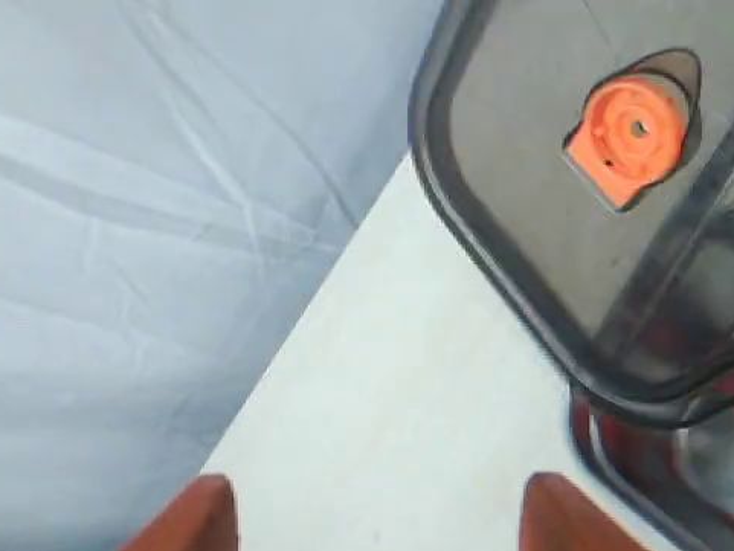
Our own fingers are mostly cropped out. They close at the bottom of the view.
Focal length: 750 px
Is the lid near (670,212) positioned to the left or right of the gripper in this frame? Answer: Right
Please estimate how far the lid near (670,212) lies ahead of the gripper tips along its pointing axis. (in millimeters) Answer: 200 millimeters
